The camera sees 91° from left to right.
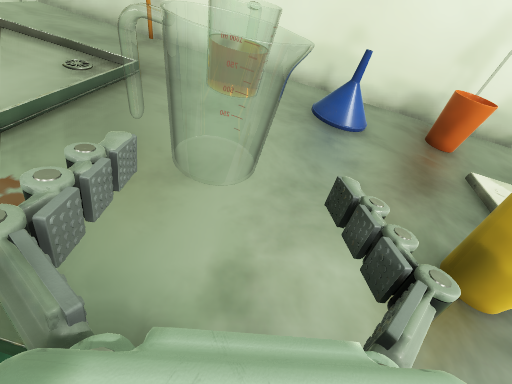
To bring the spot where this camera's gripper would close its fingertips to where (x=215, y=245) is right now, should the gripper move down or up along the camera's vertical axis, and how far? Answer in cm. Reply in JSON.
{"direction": "down", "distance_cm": 5.8}

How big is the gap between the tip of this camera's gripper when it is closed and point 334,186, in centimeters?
5.8

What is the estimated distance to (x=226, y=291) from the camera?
0.615 feet

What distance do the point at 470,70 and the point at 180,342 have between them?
2.479 feet

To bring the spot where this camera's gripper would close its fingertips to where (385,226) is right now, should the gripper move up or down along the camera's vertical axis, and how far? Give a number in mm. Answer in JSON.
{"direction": "down", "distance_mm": 27}

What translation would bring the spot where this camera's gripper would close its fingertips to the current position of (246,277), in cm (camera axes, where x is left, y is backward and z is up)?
(-0.2, -5.1, -8.0)

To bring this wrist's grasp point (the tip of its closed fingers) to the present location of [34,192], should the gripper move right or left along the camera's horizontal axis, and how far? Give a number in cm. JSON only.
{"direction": "left", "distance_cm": 6.3}

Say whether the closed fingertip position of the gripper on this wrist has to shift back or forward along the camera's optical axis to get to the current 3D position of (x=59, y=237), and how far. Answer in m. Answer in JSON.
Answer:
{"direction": "back", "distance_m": 0.069}

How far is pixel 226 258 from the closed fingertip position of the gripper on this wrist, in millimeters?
91

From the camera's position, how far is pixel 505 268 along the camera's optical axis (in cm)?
19.6

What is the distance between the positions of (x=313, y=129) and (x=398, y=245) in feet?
1.187

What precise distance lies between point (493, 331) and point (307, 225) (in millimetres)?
178

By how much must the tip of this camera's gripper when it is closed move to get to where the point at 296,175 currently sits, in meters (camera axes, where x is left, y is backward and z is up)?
(-0.061, -0.173, 0.010)

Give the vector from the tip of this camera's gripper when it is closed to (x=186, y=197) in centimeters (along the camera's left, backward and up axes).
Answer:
(6.0, -10.1, -1.7)

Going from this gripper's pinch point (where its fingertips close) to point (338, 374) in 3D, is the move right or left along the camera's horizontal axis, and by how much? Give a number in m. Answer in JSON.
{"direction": "right", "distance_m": 0.023}

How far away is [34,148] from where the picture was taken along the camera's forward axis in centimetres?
25.2

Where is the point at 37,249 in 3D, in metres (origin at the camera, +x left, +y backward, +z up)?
(0.056, -0.064, -0.015)

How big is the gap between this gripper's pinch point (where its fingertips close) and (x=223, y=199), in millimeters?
115

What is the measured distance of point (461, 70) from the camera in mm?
550

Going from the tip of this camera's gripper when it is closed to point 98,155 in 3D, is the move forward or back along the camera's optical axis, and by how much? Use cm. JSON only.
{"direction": "back", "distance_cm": 4.3}
